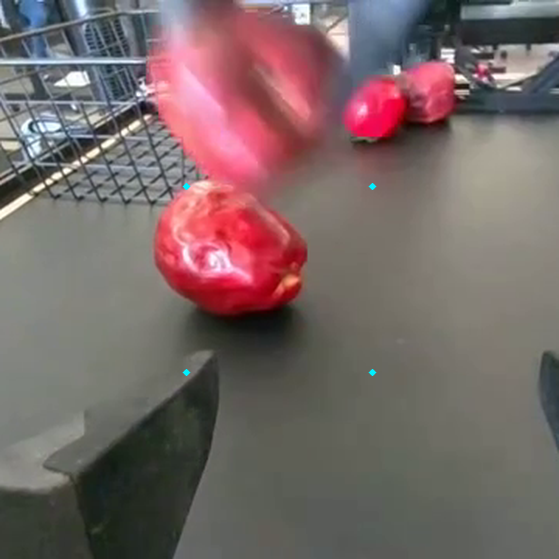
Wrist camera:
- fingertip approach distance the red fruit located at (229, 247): 16.0 centimetres
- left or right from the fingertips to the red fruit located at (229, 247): left
